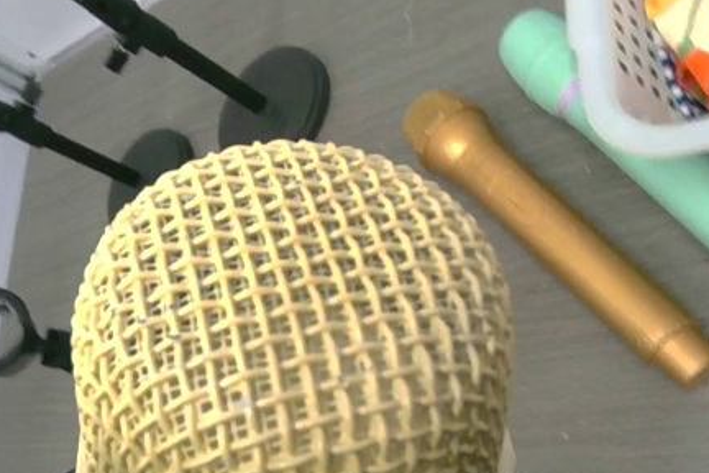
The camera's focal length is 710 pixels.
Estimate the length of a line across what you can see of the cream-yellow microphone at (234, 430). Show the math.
Physical span ≈ 4.8 cm
Endpoints: (81, 430), (504, 430)
Apparent span = 504 - 81 = 423 px
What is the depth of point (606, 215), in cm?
39.1
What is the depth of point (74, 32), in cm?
85.7
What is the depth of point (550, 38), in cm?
38.9
